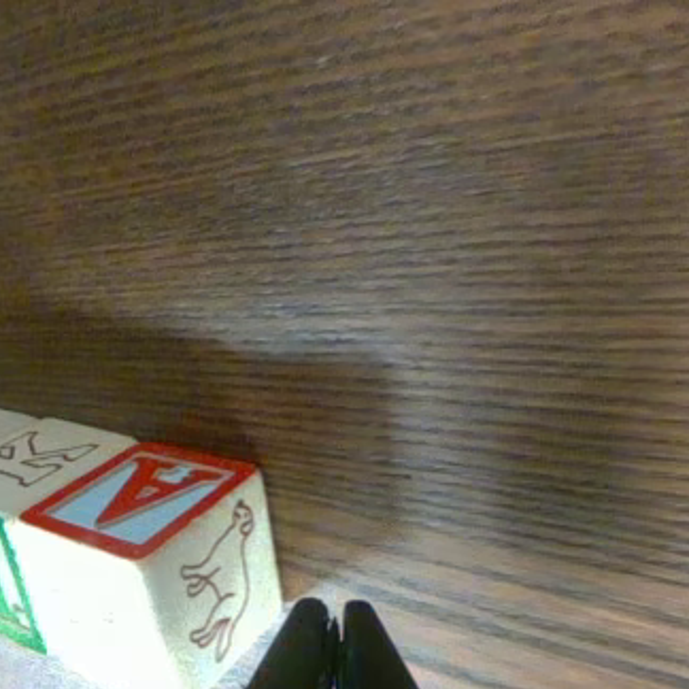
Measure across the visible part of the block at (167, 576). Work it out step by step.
Physical size ≈ 3.9 cm
Edges: (42, 618), (270, 543)
Size in pixels = sqrt((270 - 42)^2 + (618 - 543)^2) = 240 px
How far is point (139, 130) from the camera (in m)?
0.107
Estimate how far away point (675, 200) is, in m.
0.073
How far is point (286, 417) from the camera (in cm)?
11.3
